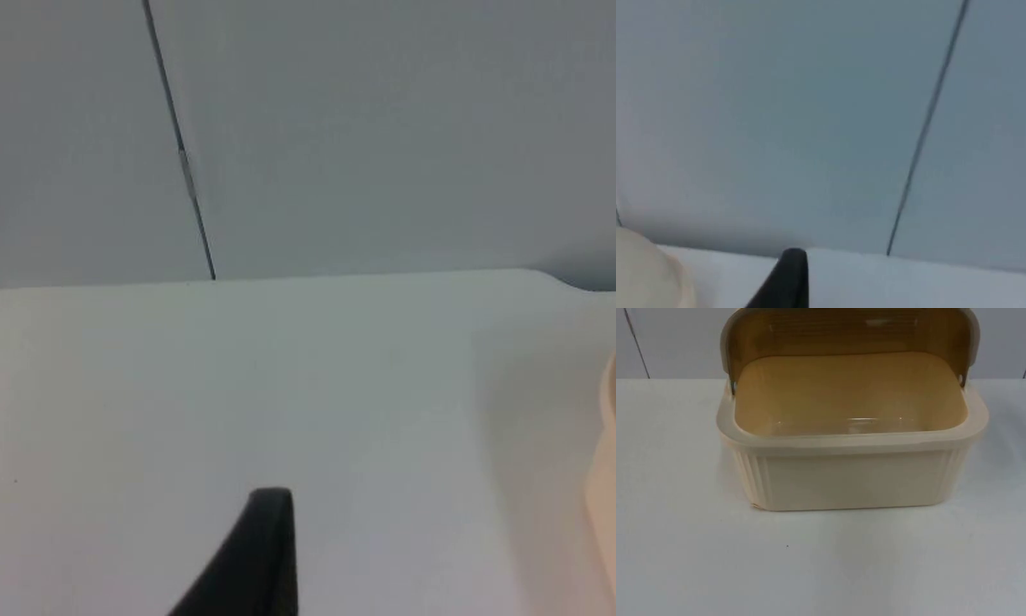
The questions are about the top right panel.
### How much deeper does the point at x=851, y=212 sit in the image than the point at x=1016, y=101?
14.9 centimeters.

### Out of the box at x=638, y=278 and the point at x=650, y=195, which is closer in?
The box at x=638, y=278.

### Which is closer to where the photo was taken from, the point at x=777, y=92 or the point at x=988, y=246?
The point at x=777, y=92.

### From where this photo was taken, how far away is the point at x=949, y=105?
45.8 centimeters.

